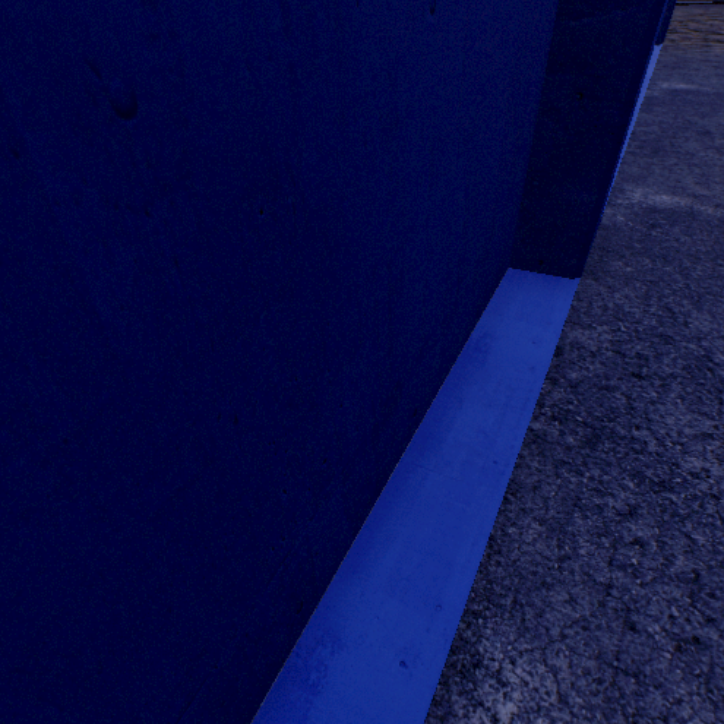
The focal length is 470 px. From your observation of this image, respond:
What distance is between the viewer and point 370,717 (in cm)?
143

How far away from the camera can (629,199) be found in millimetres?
4567

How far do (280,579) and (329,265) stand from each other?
3.02 ft

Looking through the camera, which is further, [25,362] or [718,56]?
[718,56]

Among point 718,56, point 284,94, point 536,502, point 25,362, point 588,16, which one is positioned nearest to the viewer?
point 25,362

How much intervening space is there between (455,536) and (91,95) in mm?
1846

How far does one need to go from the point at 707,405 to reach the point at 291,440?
7.83 feet

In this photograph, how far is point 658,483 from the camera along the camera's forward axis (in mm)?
2125

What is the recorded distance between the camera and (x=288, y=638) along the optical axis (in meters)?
1.53

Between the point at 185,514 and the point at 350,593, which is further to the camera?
the point at 350,593

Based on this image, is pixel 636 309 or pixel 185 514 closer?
pixel 185 514

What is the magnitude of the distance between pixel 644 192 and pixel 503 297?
2487 millimetres

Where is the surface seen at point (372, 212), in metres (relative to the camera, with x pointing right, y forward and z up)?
(0.03, 1.29, 0.39)

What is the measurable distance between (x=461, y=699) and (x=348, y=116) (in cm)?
176

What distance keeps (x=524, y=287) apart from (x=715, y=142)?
164 inches

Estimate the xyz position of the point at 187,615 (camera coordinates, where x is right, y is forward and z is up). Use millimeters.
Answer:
(-379, 966, -552)

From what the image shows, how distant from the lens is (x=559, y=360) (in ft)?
9.29

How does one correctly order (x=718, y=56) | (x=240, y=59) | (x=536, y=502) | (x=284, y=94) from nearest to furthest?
(x=240, y=59), (x=284, y=94), (x=536, y=502), (x=718, y=56)

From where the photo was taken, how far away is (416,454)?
2269 millimetres

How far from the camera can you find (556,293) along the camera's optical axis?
332 centimetres

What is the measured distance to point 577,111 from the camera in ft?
9.47

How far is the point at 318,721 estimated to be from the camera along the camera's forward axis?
56.0 inches

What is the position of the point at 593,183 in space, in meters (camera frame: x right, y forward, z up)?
(1.44, 3.05, 1.09)
